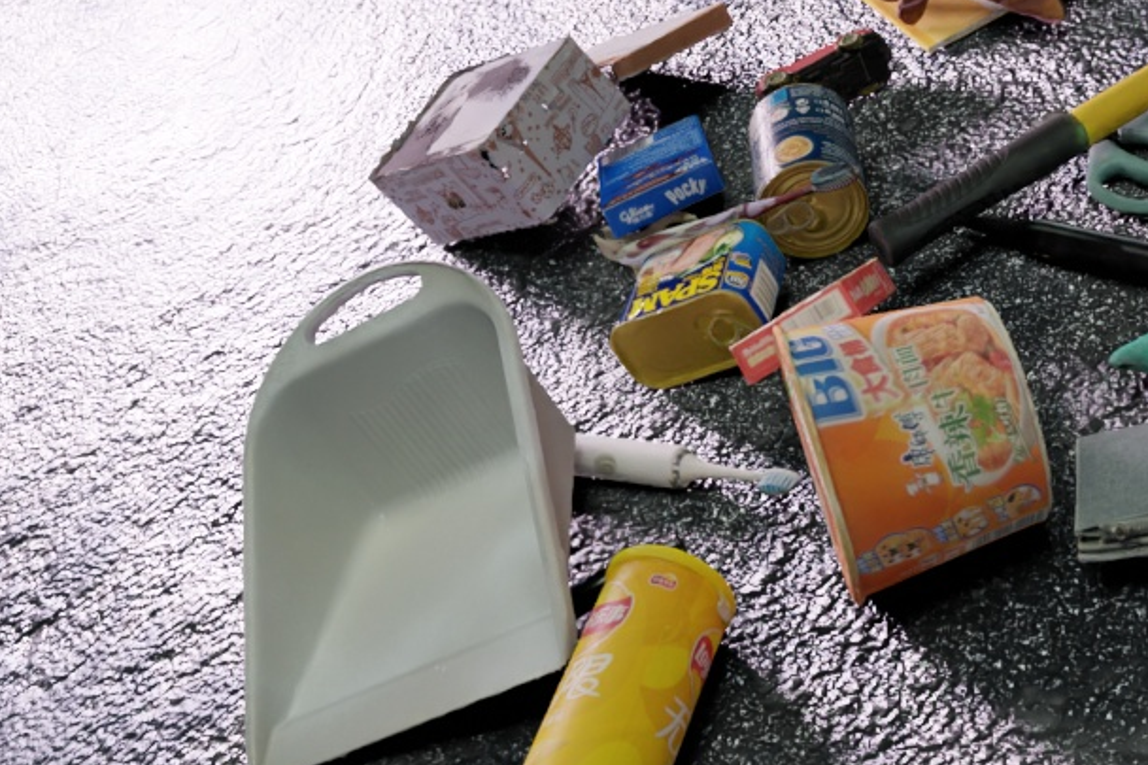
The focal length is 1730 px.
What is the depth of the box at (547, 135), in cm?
134.7
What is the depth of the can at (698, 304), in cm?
111.5
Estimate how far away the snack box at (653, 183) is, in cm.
125.7
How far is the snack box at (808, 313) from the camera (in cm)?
101.8
